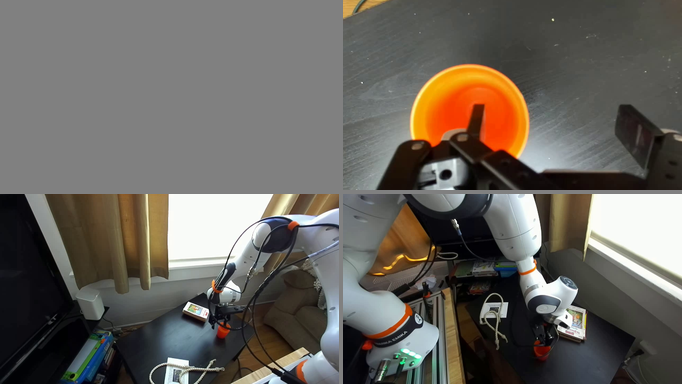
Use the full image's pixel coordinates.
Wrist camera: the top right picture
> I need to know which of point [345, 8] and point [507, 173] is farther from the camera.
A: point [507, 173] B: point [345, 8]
B
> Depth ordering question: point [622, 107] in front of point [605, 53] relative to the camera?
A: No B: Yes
B
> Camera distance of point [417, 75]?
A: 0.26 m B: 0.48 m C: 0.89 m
A
